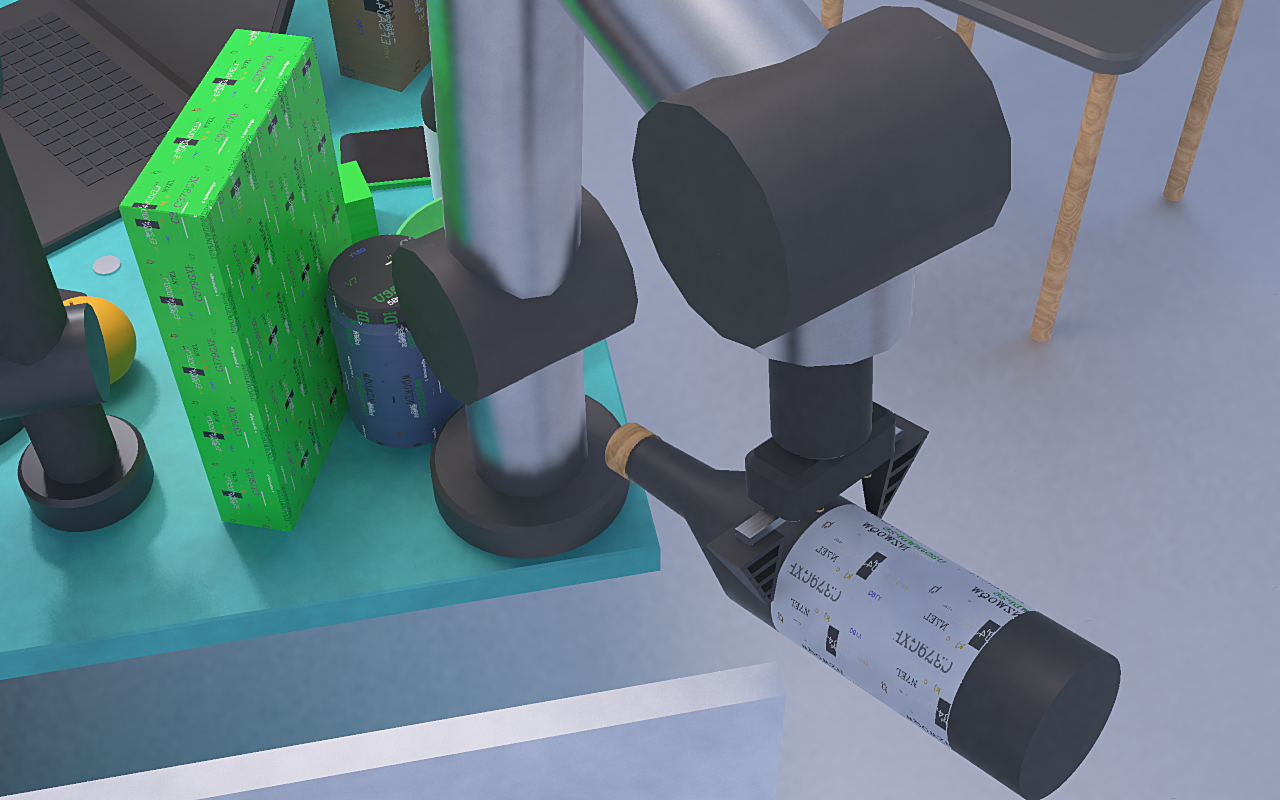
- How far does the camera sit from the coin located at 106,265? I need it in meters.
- Roughly 1.30m from the viewpoint.
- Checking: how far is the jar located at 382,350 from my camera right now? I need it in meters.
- I'd say 1.08m.
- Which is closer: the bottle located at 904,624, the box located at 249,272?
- The bottle sits closer.
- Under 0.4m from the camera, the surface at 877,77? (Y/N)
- N.
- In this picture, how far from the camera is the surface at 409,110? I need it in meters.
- 1.45m, roughly.
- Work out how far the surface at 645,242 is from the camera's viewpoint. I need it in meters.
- It's roughly 2.26m from the lens.
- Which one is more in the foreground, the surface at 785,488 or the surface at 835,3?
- The surface at 785,488.
